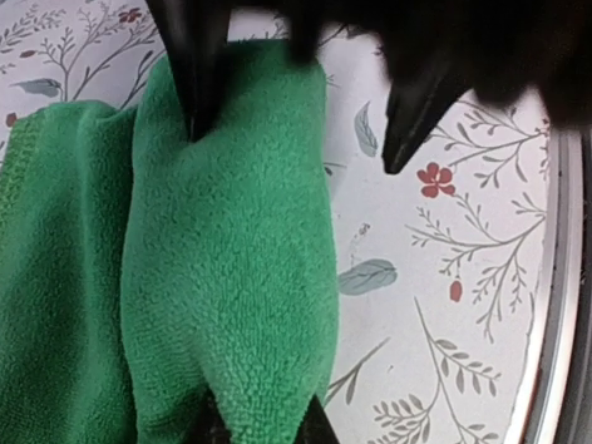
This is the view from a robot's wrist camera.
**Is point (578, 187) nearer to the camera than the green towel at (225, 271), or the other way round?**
The green towel at (225, 271) is nearer the lens.

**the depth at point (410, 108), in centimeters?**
That's 11.7 cm.

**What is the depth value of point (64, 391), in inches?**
Around 4.3 in.

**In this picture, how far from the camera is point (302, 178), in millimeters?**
The depth is 109 mm.

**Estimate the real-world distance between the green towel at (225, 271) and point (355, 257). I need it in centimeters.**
Around 7.7 cm, point to point.

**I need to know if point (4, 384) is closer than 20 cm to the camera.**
Yep

